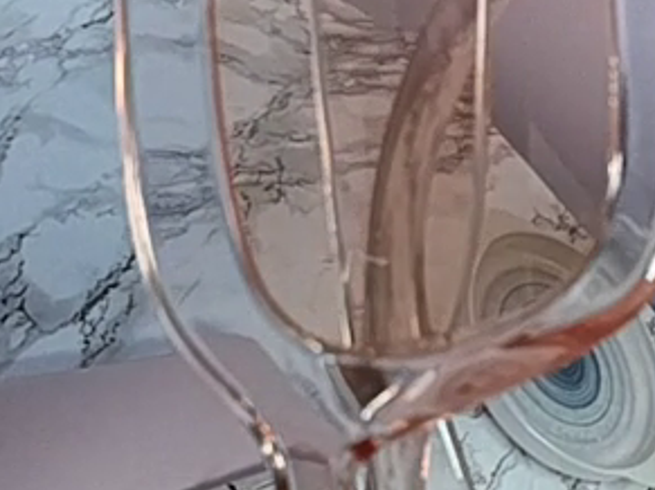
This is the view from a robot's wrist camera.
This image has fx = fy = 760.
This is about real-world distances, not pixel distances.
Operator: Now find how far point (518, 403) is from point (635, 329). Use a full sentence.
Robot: The direct distance between point (635, 329) and point (518, 403) works out to 15.8 centimeters.
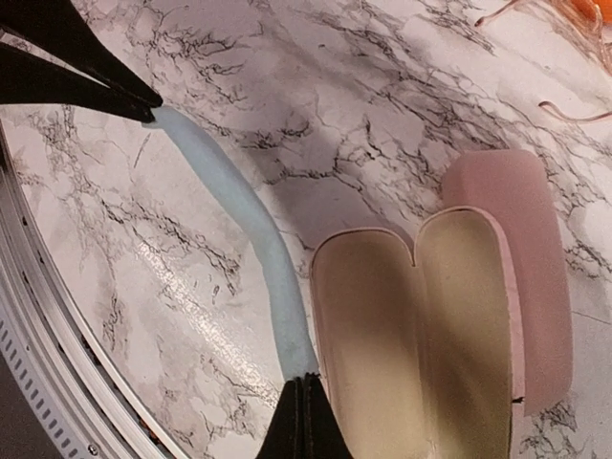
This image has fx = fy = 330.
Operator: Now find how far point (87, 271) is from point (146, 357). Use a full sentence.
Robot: The direct distance between point (146, 357) and point (87, 271) works out to 8.2 centimeters.
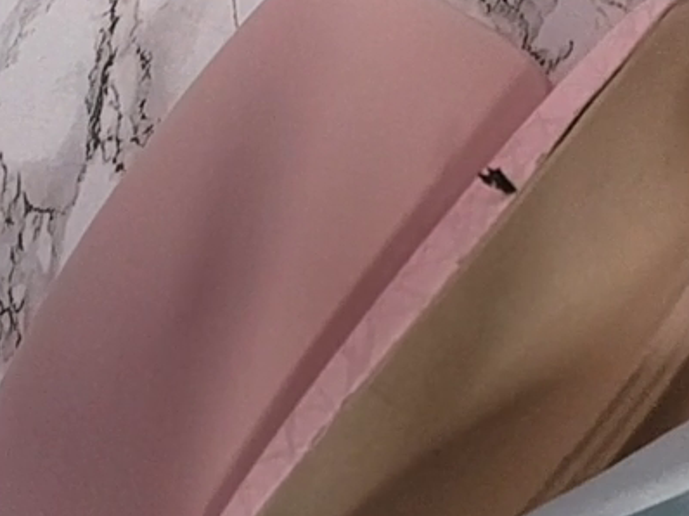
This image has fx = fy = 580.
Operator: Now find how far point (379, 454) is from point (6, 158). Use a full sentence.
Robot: The direct distance between point (6, 158) and point (379, 454) works out to 15.2 centimeters.
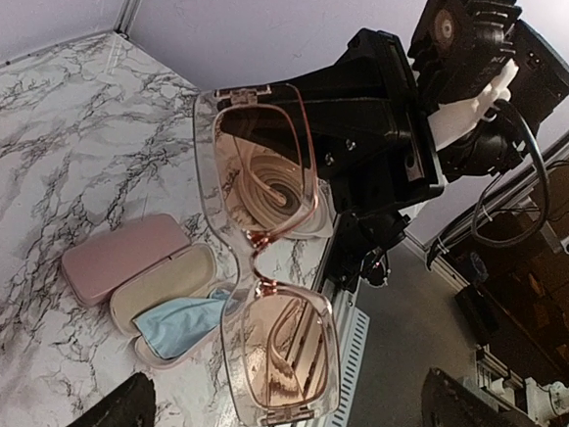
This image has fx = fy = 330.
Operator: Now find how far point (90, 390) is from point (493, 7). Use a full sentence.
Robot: The direct distance between point (493, 7) and point (90, 390) works out to 41.6 centimeters.
